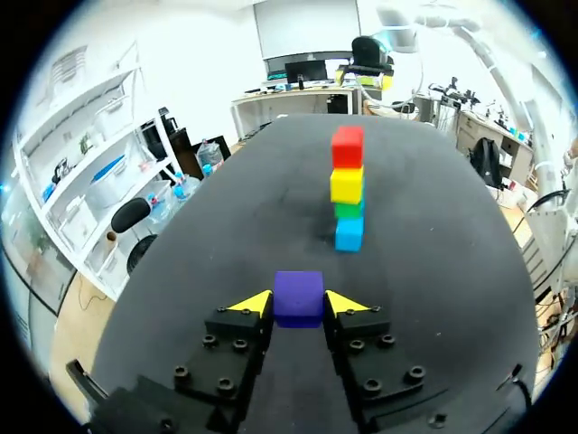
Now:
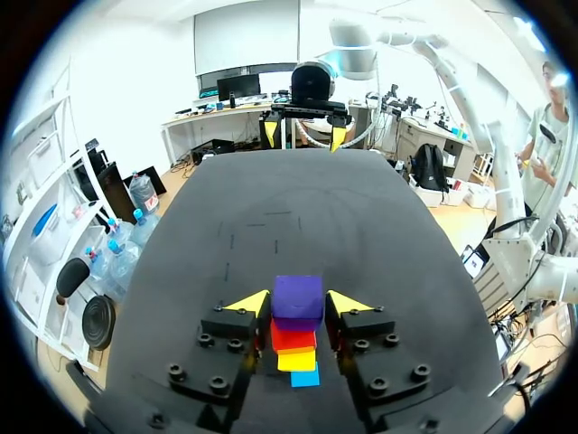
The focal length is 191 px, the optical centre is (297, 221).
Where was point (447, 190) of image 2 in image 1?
[502, 188]
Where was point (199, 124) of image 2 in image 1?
[267, 103]
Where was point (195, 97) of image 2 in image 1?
[264, 79]
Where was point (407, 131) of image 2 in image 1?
[467, 124]
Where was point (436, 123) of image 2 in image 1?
[496, 121]
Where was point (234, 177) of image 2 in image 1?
[306, 127]
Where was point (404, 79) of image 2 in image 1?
[462, 72]
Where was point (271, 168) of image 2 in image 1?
[338, 123]
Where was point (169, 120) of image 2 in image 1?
[238, 98]
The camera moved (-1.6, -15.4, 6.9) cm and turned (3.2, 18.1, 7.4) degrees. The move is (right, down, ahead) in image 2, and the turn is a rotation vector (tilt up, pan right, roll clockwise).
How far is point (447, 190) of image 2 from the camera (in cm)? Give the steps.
Match in image 1: (502, 188)
Lens distortion: too large to triangulate
Depth by eye: about 148.3 cm
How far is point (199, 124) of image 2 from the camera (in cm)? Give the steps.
Match in image 1: (267, 103)
Lens distortion: too large to triangulate
Depth by eye: about 261.5 cm
